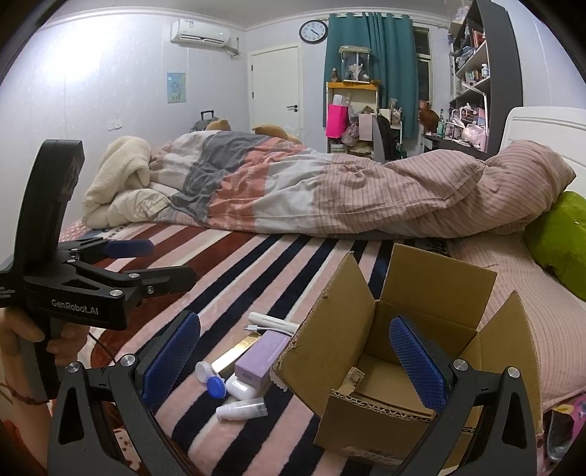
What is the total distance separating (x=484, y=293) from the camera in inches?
6.92

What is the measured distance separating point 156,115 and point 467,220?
8.875 ft

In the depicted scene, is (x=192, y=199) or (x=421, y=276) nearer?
(x=421, y=276)

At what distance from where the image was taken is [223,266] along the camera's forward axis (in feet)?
1.569

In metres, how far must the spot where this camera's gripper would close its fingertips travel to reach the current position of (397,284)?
0.138

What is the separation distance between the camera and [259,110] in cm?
295.9

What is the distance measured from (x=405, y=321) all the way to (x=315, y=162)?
61.3cm

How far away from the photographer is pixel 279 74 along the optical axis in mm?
2525

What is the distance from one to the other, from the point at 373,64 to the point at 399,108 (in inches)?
25.19

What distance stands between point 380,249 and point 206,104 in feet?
9.481

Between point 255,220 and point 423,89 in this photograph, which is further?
point 423,89

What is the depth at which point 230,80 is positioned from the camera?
8.049 feet

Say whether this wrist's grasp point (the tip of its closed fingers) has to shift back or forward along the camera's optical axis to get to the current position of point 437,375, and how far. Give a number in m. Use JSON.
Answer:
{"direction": "back", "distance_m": 0.072}

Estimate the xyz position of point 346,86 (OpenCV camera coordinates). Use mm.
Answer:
(620, -1905, 2076)

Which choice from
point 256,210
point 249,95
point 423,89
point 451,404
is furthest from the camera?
point 249,95

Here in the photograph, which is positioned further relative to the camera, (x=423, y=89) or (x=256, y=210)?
(x=423, y=89)

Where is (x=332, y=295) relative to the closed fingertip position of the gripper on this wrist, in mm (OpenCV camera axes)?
(31, 0, 49)

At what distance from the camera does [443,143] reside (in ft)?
3.354

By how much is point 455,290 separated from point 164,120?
2761 millimetres

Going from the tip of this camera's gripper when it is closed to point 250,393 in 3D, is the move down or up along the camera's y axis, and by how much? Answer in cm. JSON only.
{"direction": "down", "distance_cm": 14.1}

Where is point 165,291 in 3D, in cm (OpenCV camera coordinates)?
(-8.2, 2.7, 12.7)

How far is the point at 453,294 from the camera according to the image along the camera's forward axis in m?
0.195

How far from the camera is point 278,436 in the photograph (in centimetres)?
19.5

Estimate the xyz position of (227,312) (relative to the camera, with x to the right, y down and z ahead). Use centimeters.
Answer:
(-11.3, 10.8, 36.8)

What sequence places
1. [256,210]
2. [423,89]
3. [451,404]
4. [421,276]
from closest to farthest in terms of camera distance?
[451,404]
[421,276]
[256,210]
[423,89]

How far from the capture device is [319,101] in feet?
8.328

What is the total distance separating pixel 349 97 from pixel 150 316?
291.0 cm
